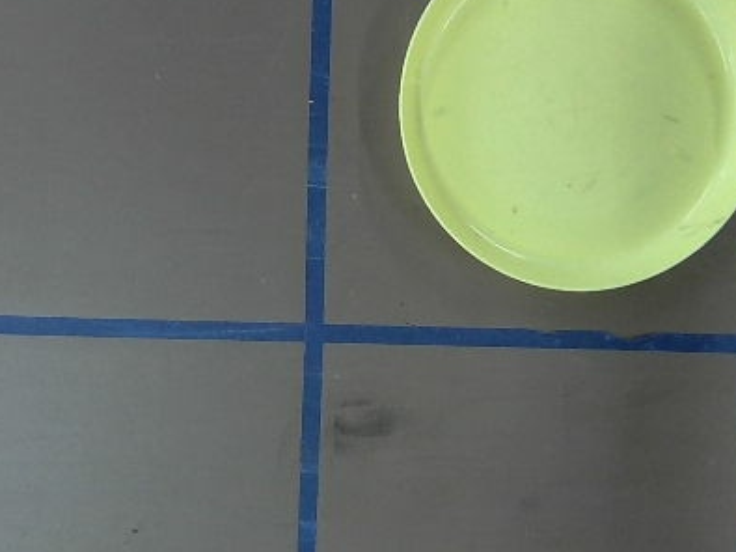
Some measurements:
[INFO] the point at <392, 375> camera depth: 45.5 centimeters
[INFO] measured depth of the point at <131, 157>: 44.0 centimeters
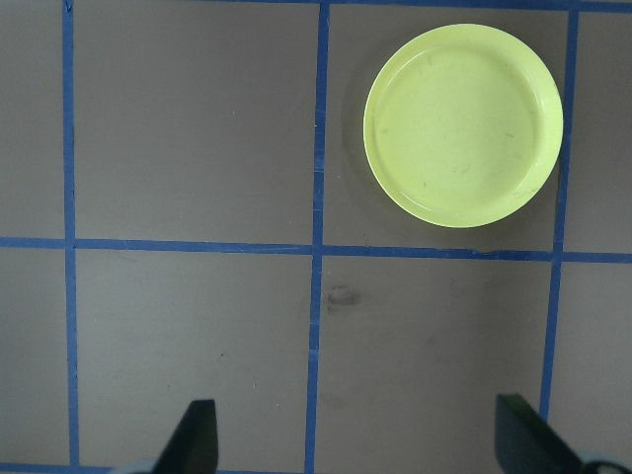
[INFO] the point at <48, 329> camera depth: 45.9 centimeters
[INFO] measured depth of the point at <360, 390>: 46.4 centimeters
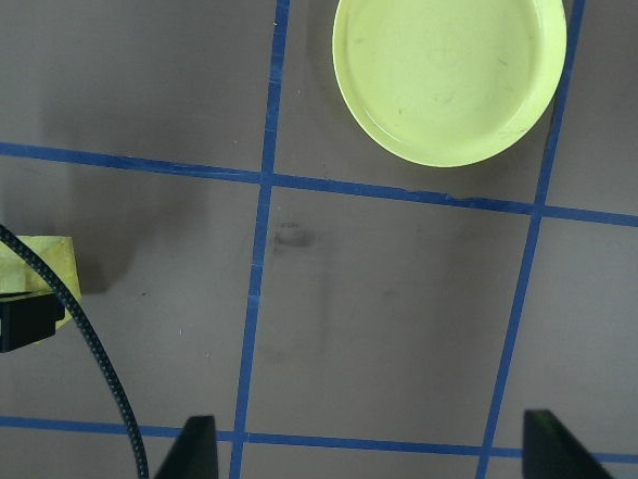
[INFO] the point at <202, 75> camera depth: 39.3 centimeters
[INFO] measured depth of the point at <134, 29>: 38.3 centimeters
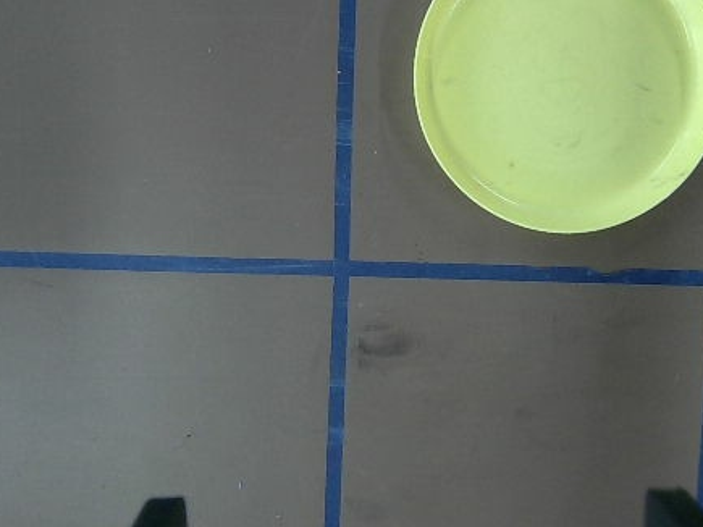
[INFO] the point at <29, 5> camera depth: 44.3 centimeters
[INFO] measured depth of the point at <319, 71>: 44.8 centimeters
